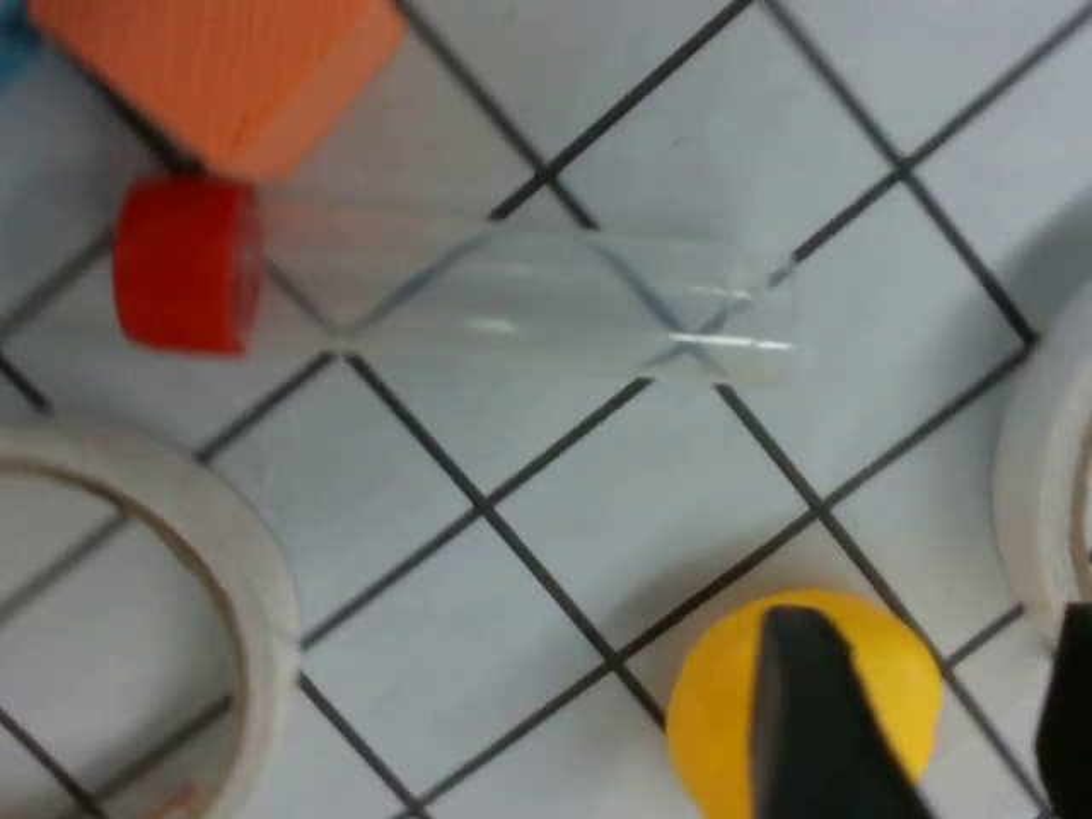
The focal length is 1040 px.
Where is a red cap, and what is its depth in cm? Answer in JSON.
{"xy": [190, 263], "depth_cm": 16.0}
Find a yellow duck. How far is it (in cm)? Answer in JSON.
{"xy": [717, 700], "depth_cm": 17.9}
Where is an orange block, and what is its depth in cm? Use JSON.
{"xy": [224, 70], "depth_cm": 14.9}
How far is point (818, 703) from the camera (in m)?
0.088
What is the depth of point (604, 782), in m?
0.204
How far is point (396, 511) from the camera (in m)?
0.195
